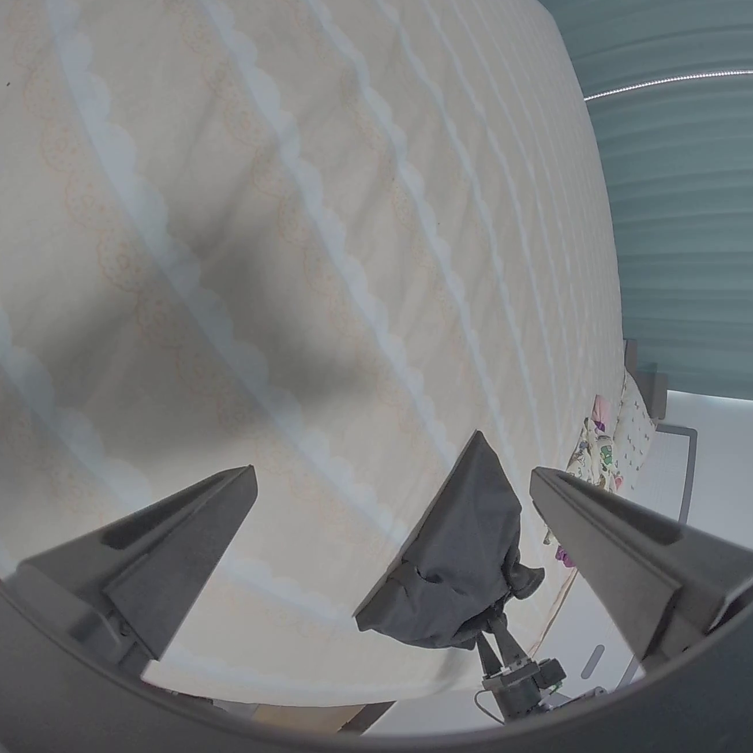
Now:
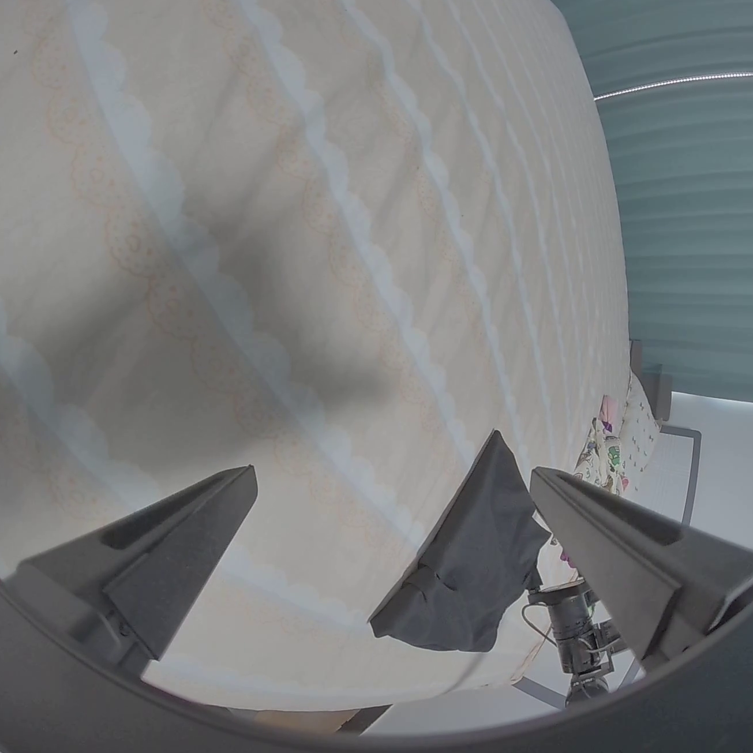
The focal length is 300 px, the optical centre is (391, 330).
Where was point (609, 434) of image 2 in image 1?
[601, 433]
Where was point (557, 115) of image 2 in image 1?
[542, 118]
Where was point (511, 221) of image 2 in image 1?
[491, 227]
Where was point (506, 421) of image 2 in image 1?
[489, 422]
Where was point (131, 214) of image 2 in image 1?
[120, 236]
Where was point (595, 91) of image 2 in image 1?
[585, 92]
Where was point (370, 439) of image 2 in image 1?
[348, 439]
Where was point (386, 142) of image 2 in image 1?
[361, 157]
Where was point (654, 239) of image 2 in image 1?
[647, 238]
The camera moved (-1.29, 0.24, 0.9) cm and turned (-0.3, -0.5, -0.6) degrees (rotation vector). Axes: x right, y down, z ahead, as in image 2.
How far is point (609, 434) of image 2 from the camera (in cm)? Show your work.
Same point in image 1: (601, 433)
Lens distortion: too large to triangulate
Depth ≈ 64.3 cm
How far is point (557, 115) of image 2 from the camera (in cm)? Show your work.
Same point in image 1: (542, 118)
Lens distortion: too large to triangulate
Depth ≈ 37.6 cm
